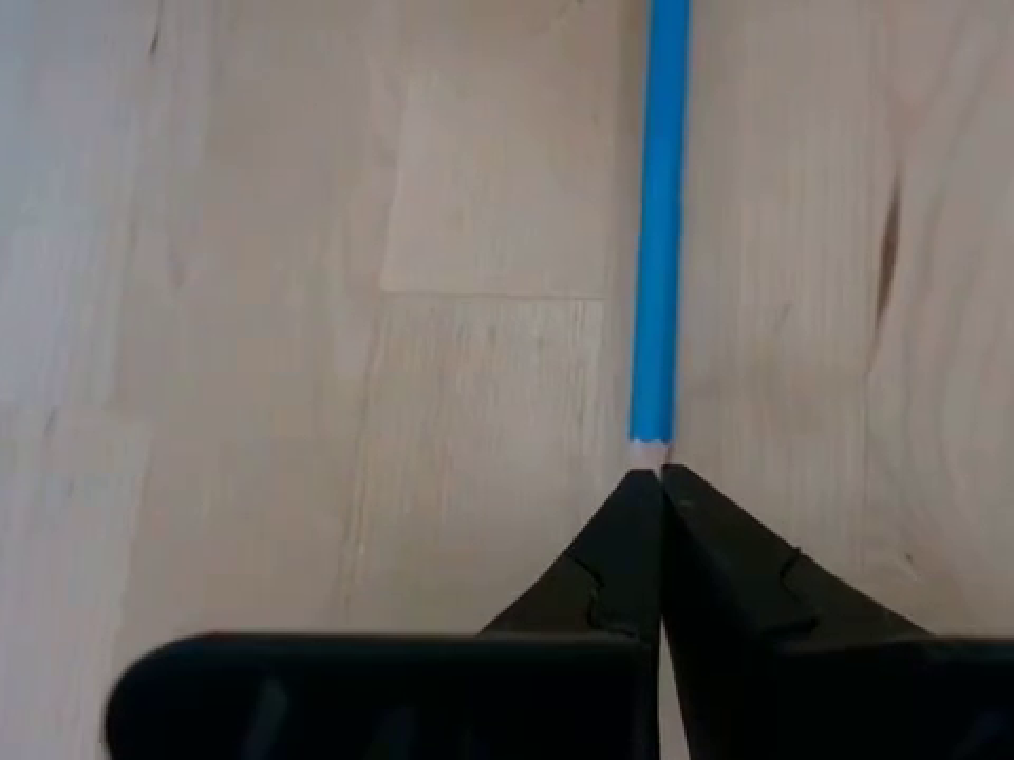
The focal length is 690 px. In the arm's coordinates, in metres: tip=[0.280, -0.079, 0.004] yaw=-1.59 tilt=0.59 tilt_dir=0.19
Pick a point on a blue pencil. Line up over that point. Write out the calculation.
Blue pencil: at (655, 305)
Spot straight below the gripper: (647, 509)
Offset right in the image ≈ 0.003 m
Offset up in the image ≈ 0.035 m
Image right, in the arm's axes = (cos(yaw), sin(yaw)) = (cos(-1.59), sin(-1.59)) = (-0.019, -1.000)
Image up, in the arm's axes = (-sin(yaw), cos(yaw)) = (1.000, -0.019)
Move = offset right × image right + offset up × image up = 0.003 × (-0.019, -1.000) + 0.035 × (1.000, -0.019) = (0.035, -0.004) m
New position = tip + move = (0.280, -0.079) + (0.035, -0.004) = (0.315, -0.083) m
Distance to move = √(0.035² + (-0.004)²) = 0.035 m
Lined up already (within 0.02 m)? 0.035 ≥ 0.02, so no
